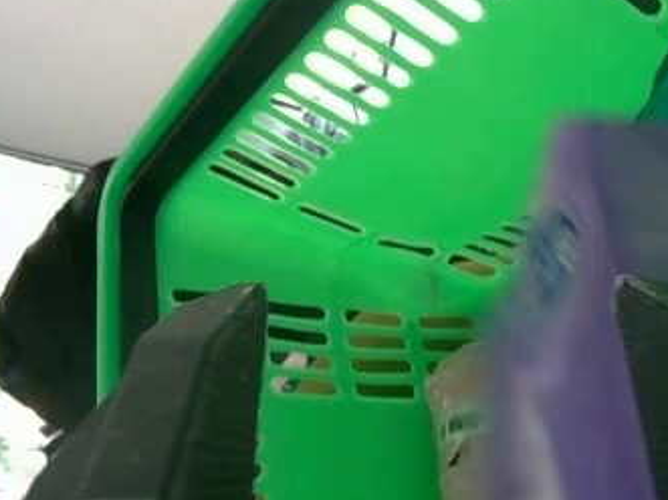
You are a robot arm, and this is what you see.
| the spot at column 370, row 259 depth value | 0.410 m |
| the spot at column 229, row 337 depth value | 0.082 m |
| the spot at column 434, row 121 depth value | 0.316 m |
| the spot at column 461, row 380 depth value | 0.373 m |
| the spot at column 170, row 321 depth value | 0.088 m |
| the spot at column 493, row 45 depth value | 0.275 m |
